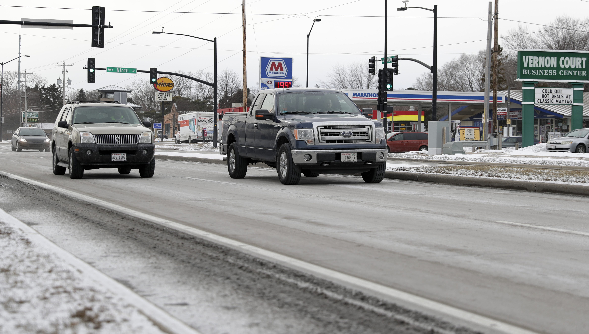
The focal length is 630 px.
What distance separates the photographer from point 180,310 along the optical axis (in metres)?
3.72

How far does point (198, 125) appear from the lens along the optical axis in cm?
6881

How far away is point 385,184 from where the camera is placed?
13.7m

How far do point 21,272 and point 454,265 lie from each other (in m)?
3.31

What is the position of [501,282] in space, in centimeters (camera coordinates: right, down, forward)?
(151, 84, 457)

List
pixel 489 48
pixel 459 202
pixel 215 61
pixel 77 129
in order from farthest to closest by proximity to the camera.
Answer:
pixel 215 61 > pixel 489 48 > pixel 77 129 > pixel 459 202

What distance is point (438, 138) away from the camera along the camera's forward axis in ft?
105

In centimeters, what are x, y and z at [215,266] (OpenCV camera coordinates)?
(-63, 79, 497)

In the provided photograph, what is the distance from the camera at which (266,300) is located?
399 centimetres

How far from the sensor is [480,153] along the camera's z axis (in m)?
33.6

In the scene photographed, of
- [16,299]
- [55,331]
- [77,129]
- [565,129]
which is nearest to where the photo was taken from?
[55,331]

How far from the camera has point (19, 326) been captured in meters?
3.28

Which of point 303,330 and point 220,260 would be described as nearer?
point 303,330

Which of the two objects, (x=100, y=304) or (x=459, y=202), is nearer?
(x=100, y=304)

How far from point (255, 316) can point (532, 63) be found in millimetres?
37824

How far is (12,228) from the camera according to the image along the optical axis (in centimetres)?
652

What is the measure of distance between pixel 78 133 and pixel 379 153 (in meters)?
6.95

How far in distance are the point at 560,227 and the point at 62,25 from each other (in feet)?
84.4

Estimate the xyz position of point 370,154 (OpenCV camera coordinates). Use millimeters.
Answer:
(1600, -256, 13164)

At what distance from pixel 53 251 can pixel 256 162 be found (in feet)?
47.0

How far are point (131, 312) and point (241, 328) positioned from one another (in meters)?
0.65

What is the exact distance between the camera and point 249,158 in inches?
617

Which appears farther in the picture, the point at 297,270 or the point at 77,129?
the point at 77,129
